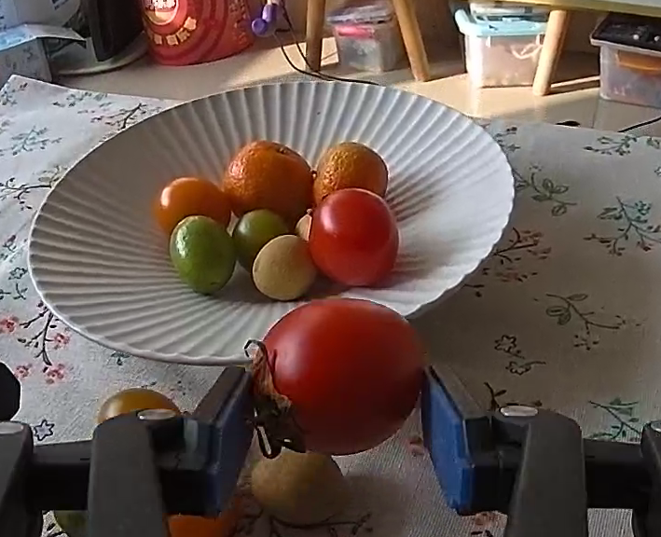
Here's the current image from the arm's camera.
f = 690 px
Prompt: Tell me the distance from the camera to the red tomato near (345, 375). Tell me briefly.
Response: Maybe 13.2cm.

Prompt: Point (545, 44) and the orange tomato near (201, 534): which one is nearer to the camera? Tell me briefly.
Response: the orange tomato near (201, 534)

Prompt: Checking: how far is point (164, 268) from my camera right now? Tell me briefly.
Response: Roughly 29.9cm.

